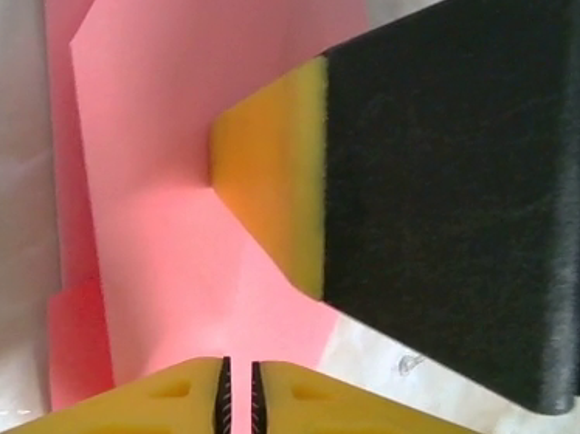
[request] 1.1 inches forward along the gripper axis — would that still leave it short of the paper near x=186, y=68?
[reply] Yes
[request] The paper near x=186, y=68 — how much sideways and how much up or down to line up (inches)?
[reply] Left: 0.5 inches, then up: 1.3 inches
